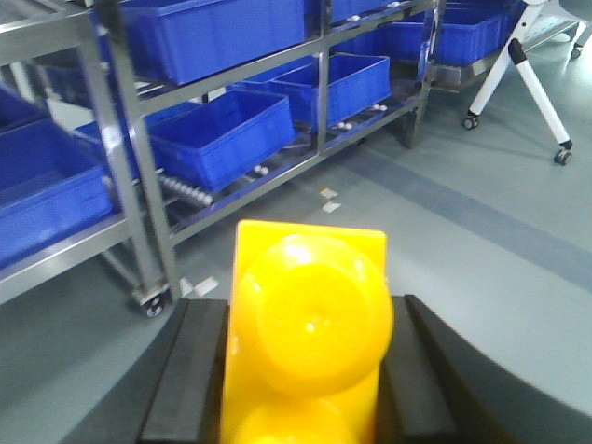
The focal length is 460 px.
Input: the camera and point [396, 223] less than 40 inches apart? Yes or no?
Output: no
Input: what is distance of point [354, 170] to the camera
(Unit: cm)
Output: about 204.1 centimeters
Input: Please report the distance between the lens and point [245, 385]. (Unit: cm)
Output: about 9.4 centimeters
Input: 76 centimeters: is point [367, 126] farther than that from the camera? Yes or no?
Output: yes
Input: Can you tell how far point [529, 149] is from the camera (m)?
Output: about 2.165 meters
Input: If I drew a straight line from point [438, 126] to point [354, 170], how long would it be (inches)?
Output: about 24.1 inches
